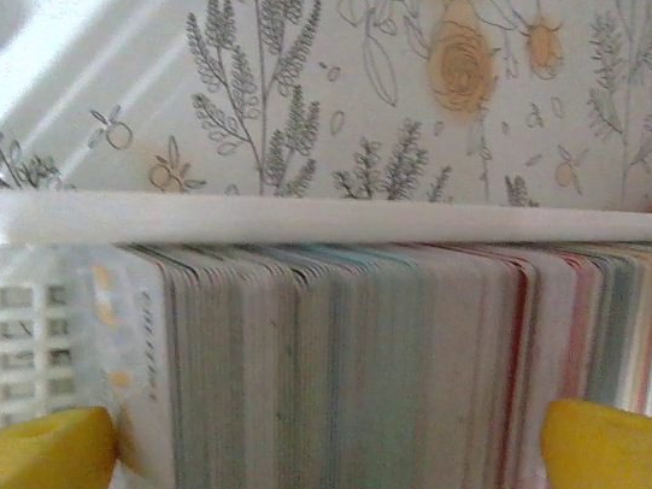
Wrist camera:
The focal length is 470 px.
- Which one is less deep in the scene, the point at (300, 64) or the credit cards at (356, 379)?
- the credit cards at (356, 379)
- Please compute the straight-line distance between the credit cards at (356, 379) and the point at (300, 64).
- 85 millimetres
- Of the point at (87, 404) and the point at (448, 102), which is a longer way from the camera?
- the point at (448, 102)
